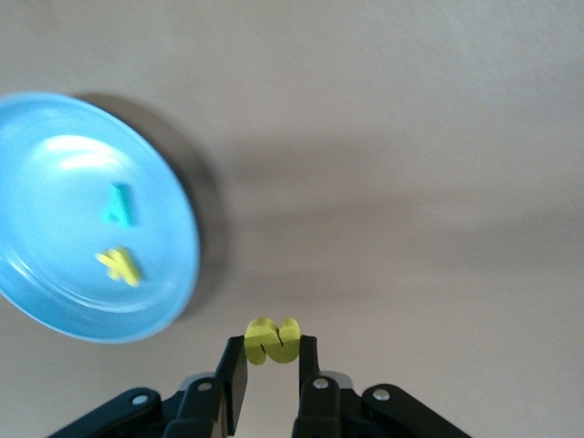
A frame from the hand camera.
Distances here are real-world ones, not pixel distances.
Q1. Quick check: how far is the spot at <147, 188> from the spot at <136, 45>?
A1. 3.8 inches

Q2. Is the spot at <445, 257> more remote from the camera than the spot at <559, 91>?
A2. yes

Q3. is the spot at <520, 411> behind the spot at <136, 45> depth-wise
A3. yes

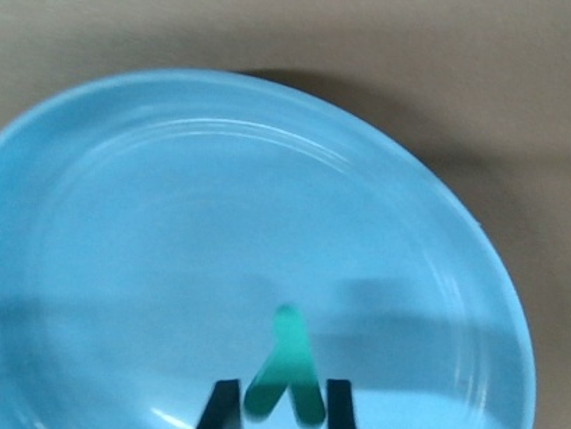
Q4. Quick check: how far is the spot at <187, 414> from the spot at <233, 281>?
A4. 2.4 inches

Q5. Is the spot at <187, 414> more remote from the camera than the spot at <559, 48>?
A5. yes

